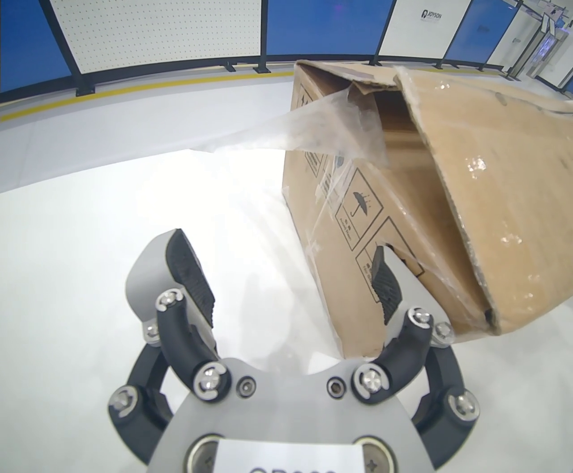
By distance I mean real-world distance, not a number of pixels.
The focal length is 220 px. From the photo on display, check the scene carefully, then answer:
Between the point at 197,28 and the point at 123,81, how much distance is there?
0.73 m

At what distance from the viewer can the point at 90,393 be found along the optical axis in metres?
0.17

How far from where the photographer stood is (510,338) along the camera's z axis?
23.4 centimetres

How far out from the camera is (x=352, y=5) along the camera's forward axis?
1920 millimetres

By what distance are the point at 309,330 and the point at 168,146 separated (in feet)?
4.79

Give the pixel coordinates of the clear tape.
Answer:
(286, 134)

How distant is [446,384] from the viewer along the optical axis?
69 mm

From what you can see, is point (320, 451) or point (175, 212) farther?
point (175, 212)

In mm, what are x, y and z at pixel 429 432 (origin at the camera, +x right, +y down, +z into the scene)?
(43, 61, 61)

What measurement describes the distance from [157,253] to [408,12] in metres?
3.56

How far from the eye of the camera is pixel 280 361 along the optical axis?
0.20m

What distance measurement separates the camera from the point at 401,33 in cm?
236.3

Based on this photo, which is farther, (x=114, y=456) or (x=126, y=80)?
(x=126, y=80)

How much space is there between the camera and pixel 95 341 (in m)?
0.19

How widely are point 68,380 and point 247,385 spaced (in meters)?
0.23

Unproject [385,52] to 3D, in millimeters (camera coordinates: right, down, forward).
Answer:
(1135, -2258, 2486)

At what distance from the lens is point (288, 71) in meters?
2.13

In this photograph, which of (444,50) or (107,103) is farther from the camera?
(444,50)
